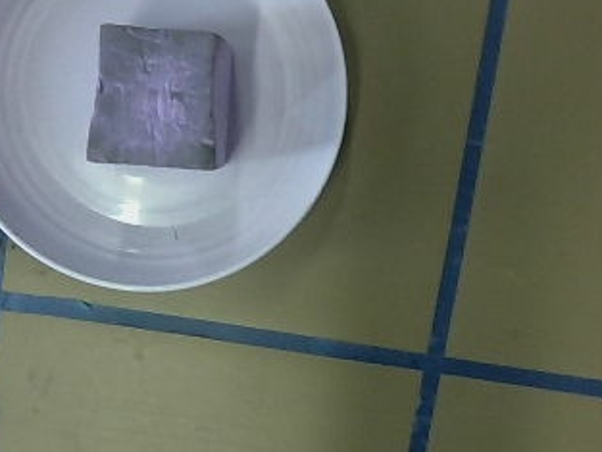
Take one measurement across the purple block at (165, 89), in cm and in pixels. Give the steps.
True size ~ 6.2 cm
Edges: (160, 166), (170, 30)
Size in the image = sqrt((170 - 160)**2 + (166 - 30)**2) = 136 px
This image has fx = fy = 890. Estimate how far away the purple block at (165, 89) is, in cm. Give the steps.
Depth = focal length * true size / size in the image = 890 * 6.2 / 136 = 40.6 cm
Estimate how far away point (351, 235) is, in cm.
47.8
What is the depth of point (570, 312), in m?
0.49
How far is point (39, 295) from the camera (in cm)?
47.8
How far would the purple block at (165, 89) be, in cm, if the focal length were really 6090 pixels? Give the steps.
Depth = focal length * true size / size in the image = 6090 * 6.2 / 136 = 277.6 cm
